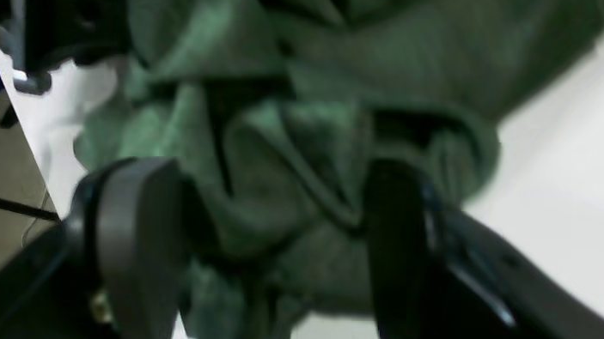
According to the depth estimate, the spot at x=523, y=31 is 0.17 m from the camera.
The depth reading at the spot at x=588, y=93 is 0.18 m.
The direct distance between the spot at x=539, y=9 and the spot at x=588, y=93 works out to 0.04 m.
